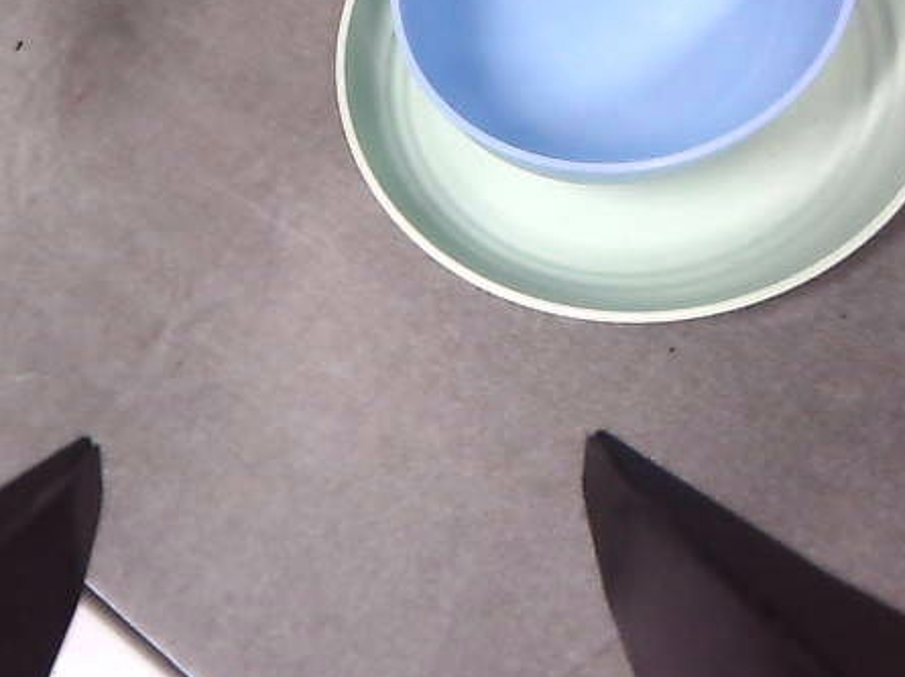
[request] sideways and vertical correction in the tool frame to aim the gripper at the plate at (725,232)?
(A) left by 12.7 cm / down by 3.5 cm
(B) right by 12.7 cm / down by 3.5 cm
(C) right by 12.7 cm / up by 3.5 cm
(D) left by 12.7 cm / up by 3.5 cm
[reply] (B)
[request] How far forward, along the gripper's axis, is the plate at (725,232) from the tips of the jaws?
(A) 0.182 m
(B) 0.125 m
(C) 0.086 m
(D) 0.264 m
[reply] (A)
